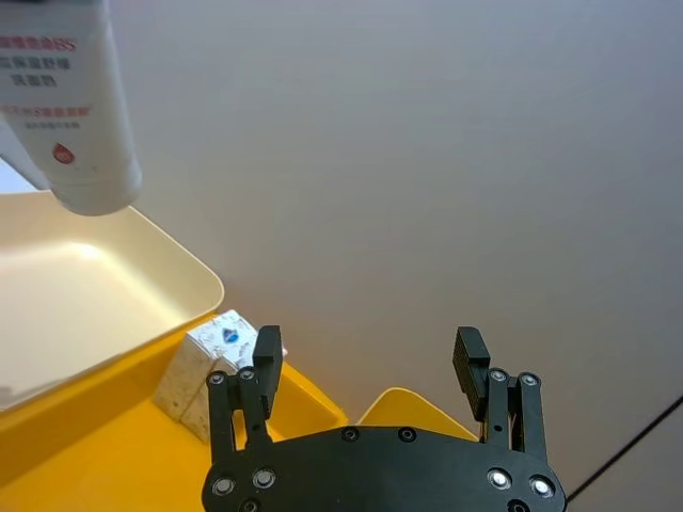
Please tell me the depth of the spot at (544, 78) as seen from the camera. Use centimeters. The depth is 30.5 centimeters.
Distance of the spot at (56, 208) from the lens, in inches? About 19.4 inches.
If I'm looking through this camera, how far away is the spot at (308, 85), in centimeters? 38.8 centimeters.
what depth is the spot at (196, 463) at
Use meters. 0.371 meters from the camera.
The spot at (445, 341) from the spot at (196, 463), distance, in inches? Close to 9.8 inches.
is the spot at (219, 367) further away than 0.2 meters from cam Yes
